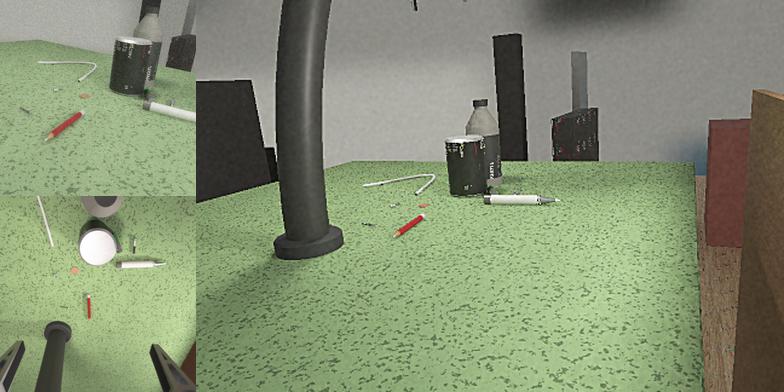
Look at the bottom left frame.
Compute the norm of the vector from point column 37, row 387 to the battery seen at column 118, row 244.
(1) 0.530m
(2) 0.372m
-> (2) 0.372m
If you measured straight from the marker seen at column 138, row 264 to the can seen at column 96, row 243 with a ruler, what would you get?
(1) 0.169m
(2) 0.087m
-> (1) 0.169m
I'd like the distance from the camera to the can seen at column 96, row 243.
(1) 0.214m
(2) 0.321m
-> (2) 0.321m
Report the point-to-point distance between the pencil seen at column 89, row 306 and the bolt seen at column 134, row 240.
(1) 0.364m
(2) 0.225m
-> (2) 0.225m
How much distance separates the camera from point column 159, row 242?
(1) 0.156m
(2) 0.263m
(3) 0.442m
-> (3) 0.442m
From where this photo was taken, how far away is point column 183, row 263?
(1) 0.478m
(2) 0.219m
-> (1) 0.478m
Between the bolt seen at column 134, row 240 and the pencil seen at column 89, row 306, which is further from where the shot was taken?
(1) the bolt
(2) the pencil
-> (2) the pencil
